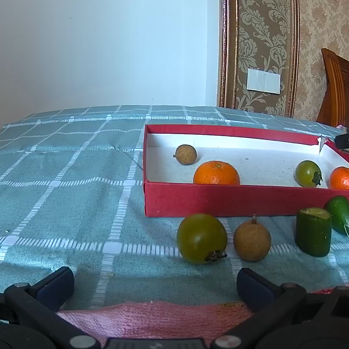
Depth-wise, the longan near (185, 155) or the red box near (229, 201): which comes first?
The red box

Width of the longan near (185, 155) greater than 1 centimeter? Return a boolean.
True

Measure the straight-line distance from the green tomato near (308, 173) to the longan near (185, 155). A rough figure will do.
15 centimeters

